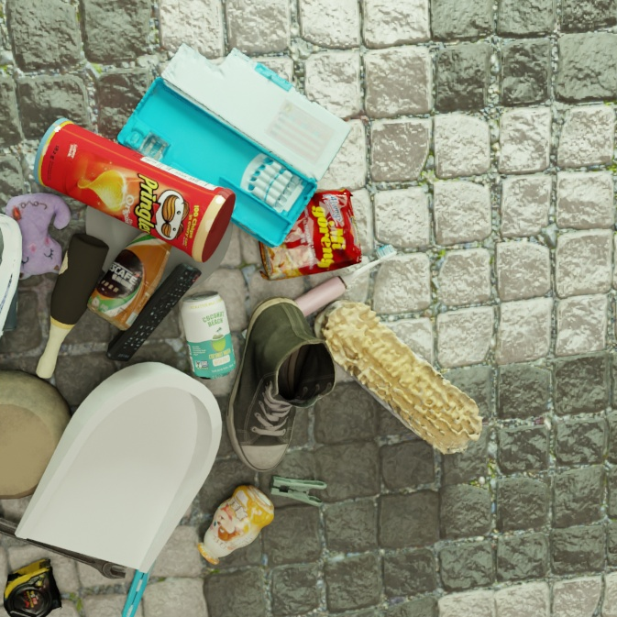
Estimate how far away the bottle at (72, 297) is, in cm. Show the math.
Edge pixels: (93, 237), (42, 379)
Actual size parallel to the image plane ≈ 18.2 cm
Size in pixels = √((93 − 42)² + (379 − 237)²) = 151 px
Focal length ≈ 840 px
Distance from the camera = focal length × actual size / size in pixels = 840 × 18.2 / 151 = 101.2 cm
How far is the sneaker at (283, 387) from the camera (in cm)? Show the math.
Edge pixels: (295, 301), (252, 468)
Actual size parallel to the image plane ≈ 21.1 cm
Size in pixels = √((295 − 252)² + (468 − 301)²) = 172 px
Distance from the camera = focal length × actual size / size in pixels = 840 × 21.1 / 172 = 103.0 cm
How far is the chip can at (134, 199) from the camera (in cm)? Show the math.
Edge pixels: (37, 150), (226, 231)
Actual size parallel to the image plane ≈ 23.0 cm
Size in pixels = √((226 − 37)² + (231 − 150)²) = 206 px
Distance from the camera = focal length × actual size / size in pixels = 840 × 23.0 / 206 = 93.8 cm
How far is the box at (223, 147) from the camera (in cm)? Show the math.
Edge pixels: (152, 81), (314, 192)
Actual size parallel to the image plane ≈ 23.1 cm
Size in pixels = √((314 − 152)² + (192 − 81)²) = 196 px
Distance from the camera = focal length × actual size / size in pixels = 840 × 23.1 / 196 = 99.0 cm
